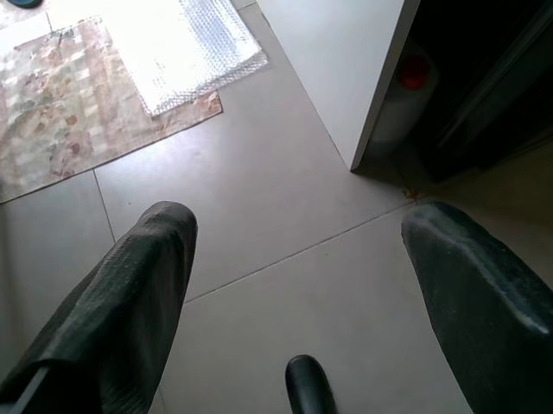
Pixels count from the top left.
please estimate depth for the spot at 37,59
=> 85.7 centimetres.
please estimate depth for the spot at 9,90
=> 84.1 centimetres.
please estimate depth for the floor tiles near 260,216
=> 70.5 centimetres.
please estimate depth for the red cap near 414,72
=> 45.1 centimetres.
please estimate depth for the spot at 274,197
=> 71.2 centimetres.
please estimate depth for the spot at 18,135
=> 80.5 centimetres.
